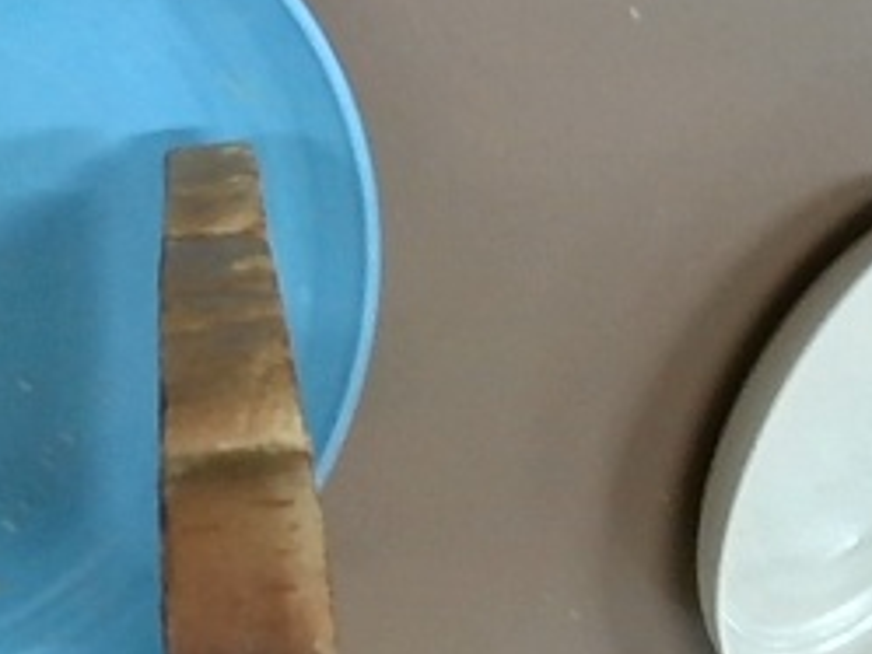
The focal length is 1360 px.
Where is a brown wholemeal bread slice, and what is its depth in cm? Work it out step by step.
Position in the image: (246, 568)
Endpoints: (164, 463), (311, 459)
Span in the image = sqrt((311 - 164)^2 + (463 - 459)^2) = 147 px
Real span: about 1.5 cm
Depth = focal length * real span / span in the image = 1360 * 1.5 / 147 = 13.9 cm
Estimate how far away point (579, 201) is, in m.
0.357
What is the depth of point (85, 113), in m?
0.259
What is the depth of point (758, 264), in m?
0.407
